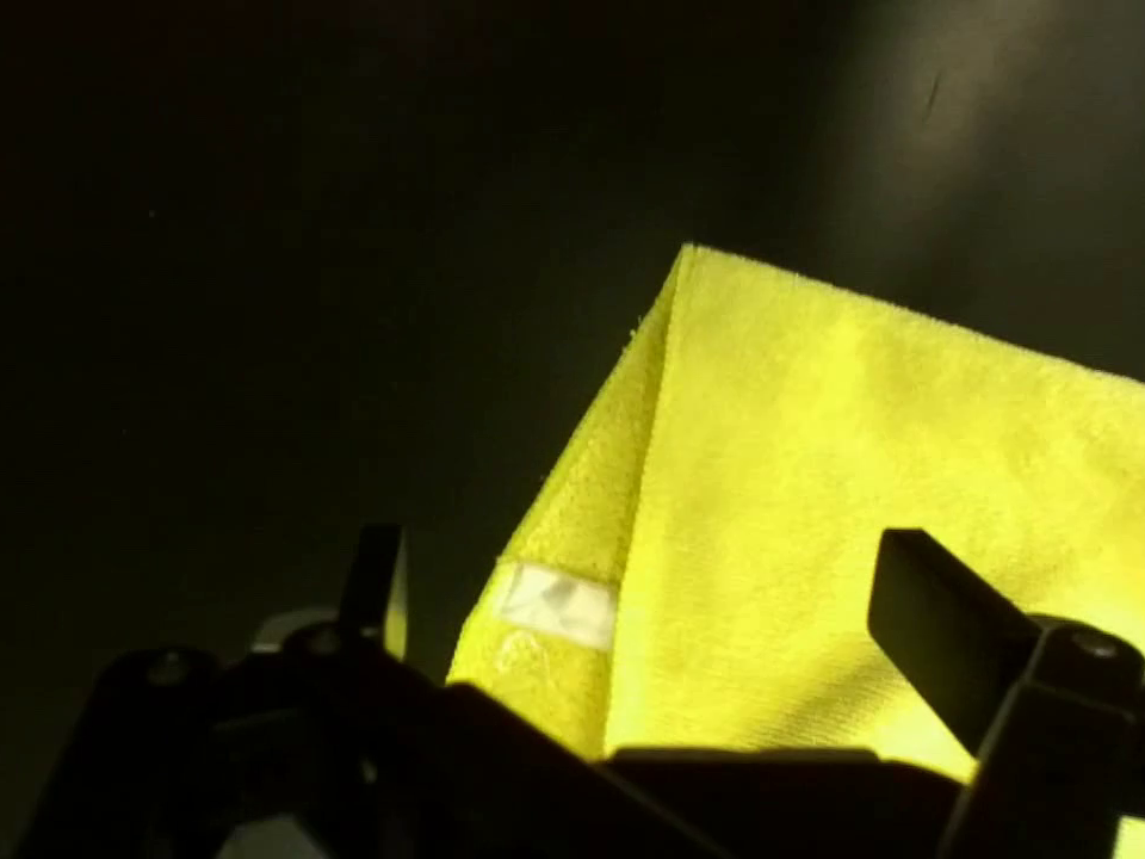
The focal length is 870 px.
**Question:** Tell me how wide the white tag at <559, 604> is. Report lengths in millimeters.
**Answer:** roughly 20 mm

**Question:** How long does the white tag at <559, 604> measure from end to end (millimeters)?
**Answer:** roughly 35 mm

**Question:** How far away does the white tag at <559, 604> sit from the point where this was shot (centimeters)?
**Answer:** roughly 26.9 cm

